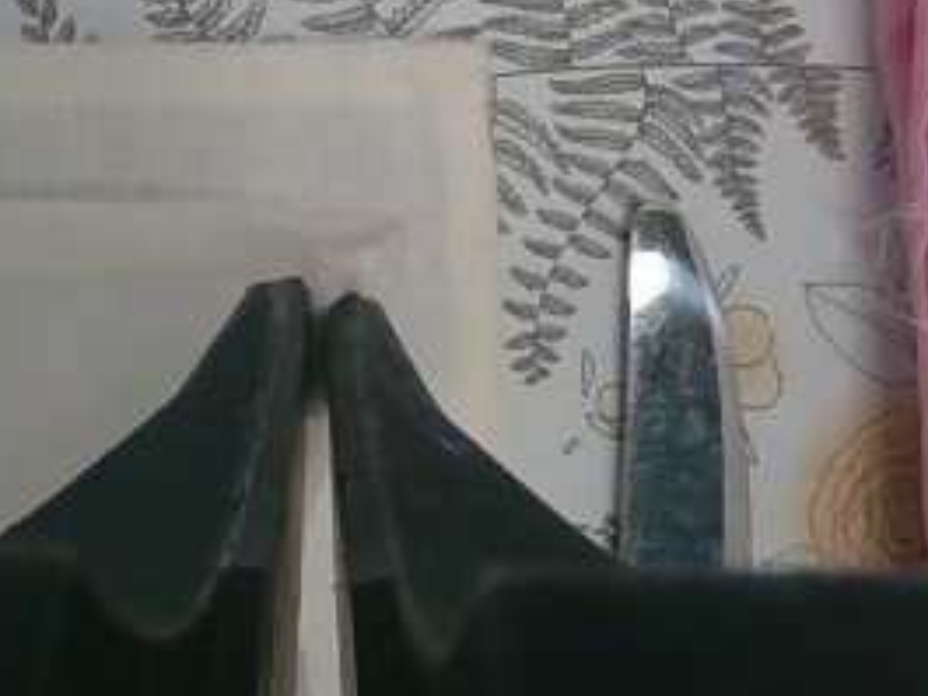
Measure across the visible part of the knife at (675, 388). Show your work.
True span ≈ 1.8 cm
Opposite edges: (625, 388), (733, 388)
Span in pixels = 733 − 625 = 108 px
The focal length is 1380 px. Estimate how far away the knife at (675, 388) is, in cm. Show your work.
Distance = focal length × true span ÷ span in pixels = 1380 × 1.8 ÷ 108 = 23.0 cm
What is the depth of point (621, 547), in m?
0.22
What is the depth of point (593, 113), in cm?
22.1
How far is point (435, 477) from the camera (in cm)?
9.3
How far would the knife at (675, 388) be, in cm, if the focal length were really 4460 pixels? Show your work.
Distance = focal length × true span ÷ span in pixels = 4460 × 1.8 ÷ 108 = 74.3 cm
